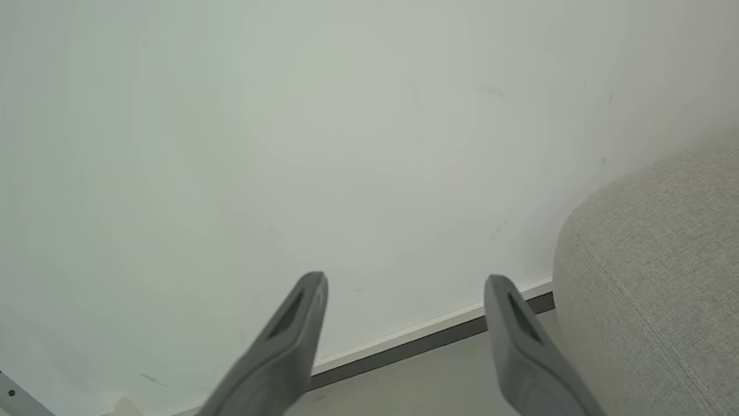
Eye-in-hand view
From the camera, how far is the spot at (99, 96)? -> About 67.4 centimeters
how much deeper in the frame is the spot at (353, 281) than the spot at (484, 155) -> About 11.4 centimeters
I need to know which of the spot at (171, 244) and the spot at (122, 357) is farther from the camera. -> The spot at (122, 357)
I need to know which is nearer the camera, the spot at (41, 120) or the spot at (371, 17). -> The spot at (371, 17)
